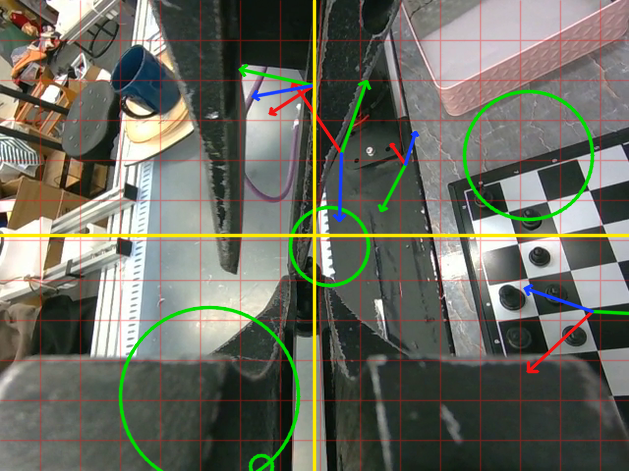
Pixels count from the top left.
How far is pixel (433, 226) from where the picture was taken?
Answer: Approx. 39.8 cm.
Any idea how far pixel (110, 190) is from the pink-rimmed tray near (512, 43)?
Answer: Approx. 67.2 cm.
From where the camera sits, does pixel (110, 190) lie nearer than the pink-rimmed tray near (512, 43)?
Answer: No.
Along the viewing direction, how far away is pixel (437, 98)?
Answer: Approx. 43.7 cm.
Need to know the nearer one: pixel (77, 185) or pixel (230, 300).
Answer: Pixel (230, 300).
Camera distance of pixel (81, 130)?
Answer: Approx. 137.5 cm.
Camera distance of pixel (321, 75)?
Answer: Approx. 9.5 cm.
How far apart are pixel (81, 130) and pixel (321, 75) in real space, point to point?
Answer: Approx. 156.7 cm.
